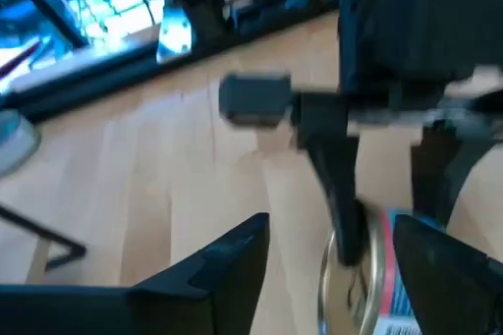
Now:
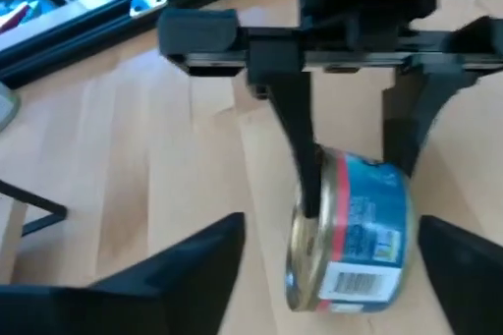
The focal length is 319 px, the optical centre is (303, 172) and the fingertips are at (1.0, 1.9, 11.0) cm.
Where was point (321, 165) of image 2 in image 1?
[366, 217]
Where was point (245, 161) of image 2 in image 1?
[270, 205]
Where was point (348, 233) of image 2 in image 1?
[395, 286]
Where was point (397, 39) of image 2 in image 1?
[435, 105]
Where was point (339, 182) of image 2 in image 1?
[385, 235]
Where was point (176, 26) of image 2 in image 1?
[238, 90]
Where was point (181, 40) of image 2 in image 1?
[241, 103]
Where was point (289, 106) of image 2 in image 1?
[334, 164]
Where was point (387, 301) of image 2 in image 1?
out of view
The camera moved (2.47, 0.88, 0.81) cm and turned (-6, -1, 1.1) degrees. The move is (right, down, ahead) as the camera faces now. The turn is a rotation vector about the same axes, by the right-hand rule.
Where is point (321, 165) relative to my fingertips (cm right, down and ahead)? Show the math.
Same point in image 1: (366, 217)
Lens distortion: small
With the camera's turn undone = (366, 217) rotated by (6, 1, -1.1) degrees = (372, 182)
Shift in x = 372 - 321 = 51 px
Pixels from centre = 372 - 303 = 69 px
Depth = (focal length · move right - pixels from centre · move ahead) / shift = (319 · 2.47 - 69 · 0.81) / 51 = (787.93 - 55.89) / 51 = 732.04 / 51 = 14.4 cm
Right of the camera = (x - centre x) · depth / focal length = (321 - 303) · 14.4 / 319 = 0.8 cm
Down from the camera = (y - centre y) · depth / focal length = (165 - 172) · 14.4 / 319 = -0.3 cm
Offset = (right, down, depth) - fingertips = (0.8, -0.3, 14.4) - (1.0, 1.9, 11.0) = (-0.2, -2.2, 3.4) cm
Between the fingers? no
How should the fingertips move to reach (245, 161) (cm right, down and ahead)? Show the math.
Same point in image 1: (270, 205)
Lens distortion: small
With the camera's turn undone = (270, 205) rotated by (6, 1, -1.1) degrees = (276, 172)
Shift in x = 276 - 245 = 31 px
Pixels from centre = 276 - 303 = -27 px
Depth = (focal length · move right - pixels from centre · move ahead) / shift = (319 · 2.47 - (-27) · 0.81) / 31 = (787.93 - (-21.87)) / 31 = 809.8 / 31 = 26.1 cm
Right of the camera = (x - centre x) · depth / focal length = (245 - 303) · 26.1 / 319 = -4.7 cm
Down from the camera = (y - centre y) · depth / focal length = (161 - 172) · 26.1 / 319 = -0.9 cm
Offset = (right, down, depth) - fingertips = (-4.7, -0.9, 26.1) - (1.0, 1.9, 11.0) = (-5.7, -2.8, 15.1) cm
Between the fingers? no
